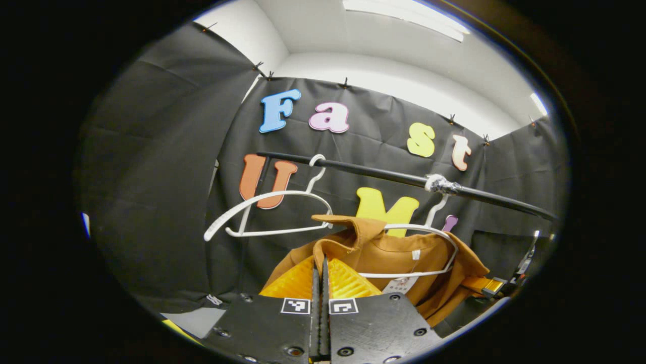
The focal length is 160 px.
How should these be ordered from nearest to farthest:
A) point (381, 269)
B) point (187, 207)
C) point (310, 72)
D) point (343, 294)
point (343, 294)
point (381, 269)
point (187, 207)
point (310, 72)

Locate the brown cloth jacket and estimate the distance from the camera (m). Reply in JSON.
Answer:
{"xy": [398, 253], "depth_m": 0.187}

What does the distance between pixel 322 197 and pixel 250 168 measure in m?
0.409

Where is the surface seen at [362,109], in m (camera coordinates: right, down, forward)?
(0.222, -0.481, 0.802)

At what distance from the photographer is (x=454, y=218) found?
66.5 centimetres

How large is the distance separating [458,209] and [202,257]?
153.8 cm

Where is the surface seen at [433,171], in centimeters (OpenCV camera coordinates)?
(58.7, -8.4, 71.0)

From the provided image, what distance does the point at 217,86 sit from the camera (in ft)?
1.997

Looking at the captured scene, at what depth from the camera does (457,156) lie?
673 mm

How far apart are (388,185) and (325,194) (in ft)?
1.020

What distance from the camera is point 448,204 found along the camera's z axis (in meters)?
0.695

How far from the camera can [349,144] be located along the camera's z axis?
78.0 cm

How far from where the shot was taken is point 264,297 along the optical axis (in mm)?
61

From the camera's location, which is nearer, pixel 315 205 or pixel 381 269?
pixel 381 269

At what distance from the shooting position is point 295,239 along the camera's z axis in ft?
2.458

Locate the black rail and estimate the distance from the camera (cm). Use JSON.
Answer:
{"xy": [383, 175], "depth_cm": 24.2}

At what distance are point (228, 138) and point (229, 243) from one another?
2.240ft

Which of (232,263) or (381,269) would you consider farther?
(232,263)

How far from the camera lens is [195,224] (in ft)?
2.126
